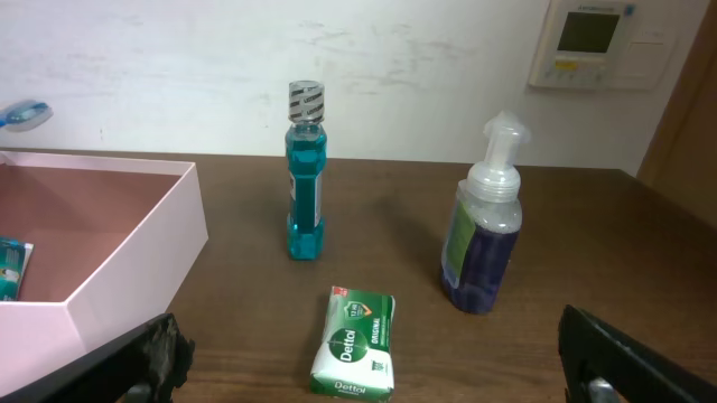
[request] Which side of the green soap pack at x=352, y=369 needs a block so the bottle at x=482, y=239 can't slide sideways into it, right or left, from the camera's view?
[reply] right
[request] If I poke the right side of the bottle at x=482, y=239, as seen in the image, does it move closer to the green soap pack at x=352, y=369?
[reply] yes
